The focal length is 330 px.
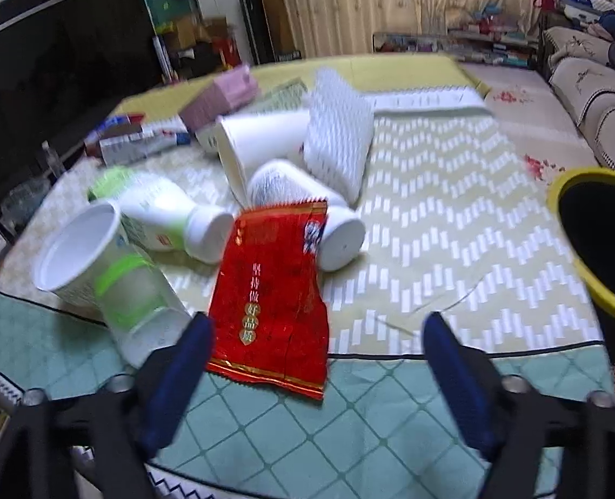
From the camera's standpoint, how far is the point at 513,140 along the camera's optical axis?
1.17 metres

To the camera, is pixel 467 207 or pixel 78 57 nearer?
pixel 467 207

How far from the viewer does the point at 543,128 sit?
1203 mm

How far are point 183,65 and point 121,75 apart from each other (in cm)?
43.2

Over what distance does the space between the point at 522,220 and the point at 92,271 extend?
310 mm

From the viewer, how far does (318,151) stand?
0.22 m

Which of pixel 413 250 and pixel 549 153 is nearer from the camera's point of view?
pixel 413 250

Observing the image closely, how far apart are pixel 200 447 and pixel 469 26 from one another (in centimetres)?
290.6

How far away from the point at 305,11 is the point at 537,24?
77.41 inches

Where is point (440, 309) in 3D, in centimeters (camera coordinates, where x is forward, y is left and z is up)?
(18.5, -7.9, -3.6)

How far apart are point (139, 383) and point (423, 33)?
2956 millimetres

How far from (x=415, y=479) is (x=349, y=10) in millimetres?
3026

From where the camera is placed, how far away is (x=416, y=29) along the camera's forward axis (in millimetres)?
2262

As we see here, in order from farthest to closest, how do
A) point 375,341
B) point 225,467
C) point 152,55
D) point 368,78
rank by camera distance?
point 152,55 > point 368,78 > point 375,341 > point 225,467

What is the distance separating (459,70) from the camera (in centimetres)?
39.7

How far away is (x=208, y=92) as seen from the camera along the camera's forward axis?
0.32 metres

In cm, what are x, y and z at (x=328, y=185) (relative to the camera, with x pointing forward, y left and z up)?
(23.4, -1.5, 4.6)

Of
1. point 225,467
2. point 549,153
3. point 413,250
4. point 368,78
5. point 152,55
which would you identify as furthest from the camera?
point 152,55

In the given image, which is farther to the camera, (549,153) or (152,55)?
(152,55)

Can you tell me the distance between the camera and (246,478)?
138mm

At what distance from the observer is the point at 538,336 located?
0.16 metres

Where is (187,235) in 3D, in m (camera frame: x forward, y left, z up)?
(0.218, 0.082, 0.009)

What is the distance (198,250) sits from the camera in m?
0.22
